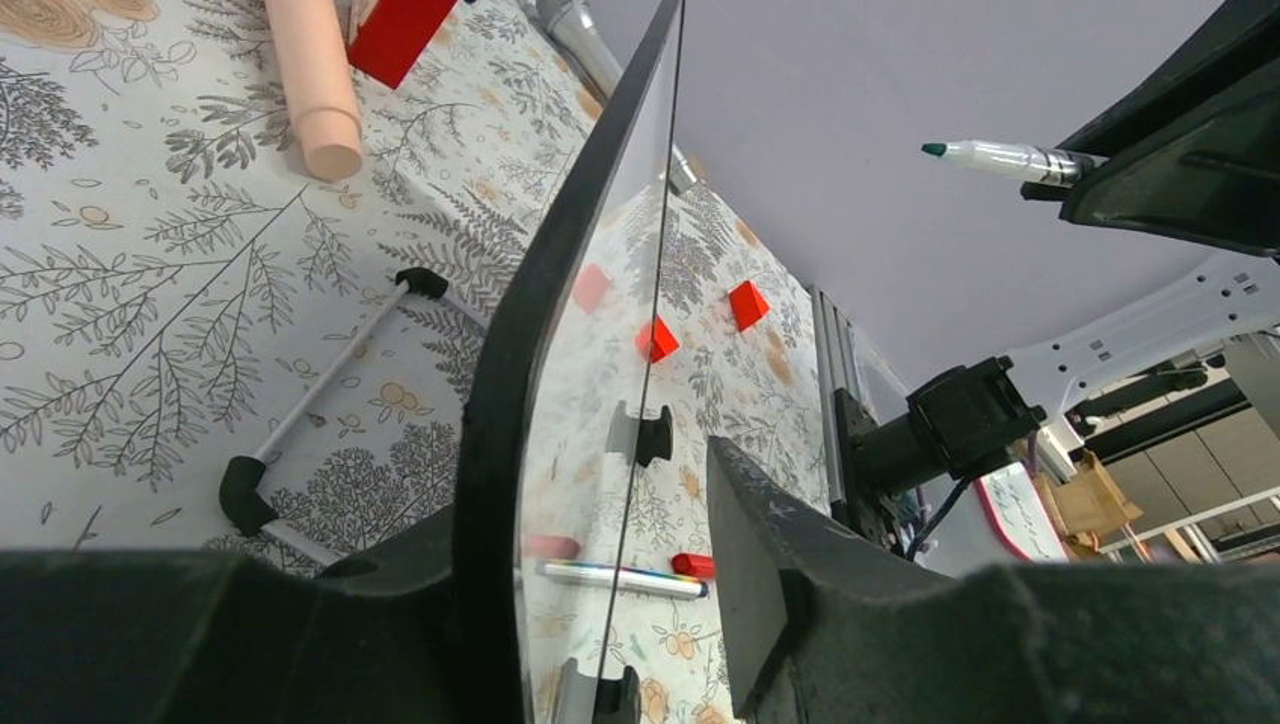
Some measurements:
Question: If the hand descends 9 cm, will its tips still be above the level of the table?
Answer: Yes.

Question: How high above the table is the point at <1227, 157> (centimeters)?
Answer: Approx. 27.5 cm.

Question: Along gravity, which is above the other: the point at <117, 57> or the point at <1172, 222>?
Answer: The point at <1172, 222>.

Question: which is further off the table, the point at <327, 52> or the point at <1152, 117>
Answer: The point at <1152, 117>.

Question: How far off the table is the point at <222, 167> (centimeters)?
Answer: Approx. 0.0 cm.

